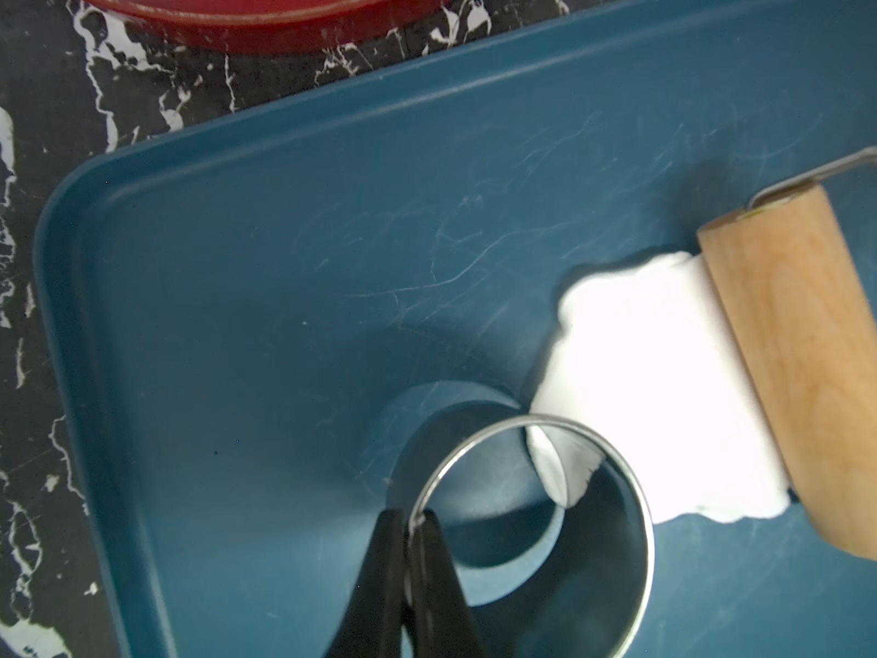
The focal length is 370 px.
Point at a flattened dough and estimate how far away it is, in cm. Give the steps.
Position in the image: (646, 387)
Edge pixels: (593, 274), (687, 514)
Apparent span = √((687 - 593)² + (514 - 274)²) = 258 px
True span ≈ 8.9 cm
Depth = focal length · true span / apparent span = 370 · 8.9 / 258 = 12.8 cm
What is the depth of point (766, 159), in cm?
13.7
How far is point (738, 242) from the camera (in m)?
0.116
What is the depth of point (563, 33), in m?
0.134
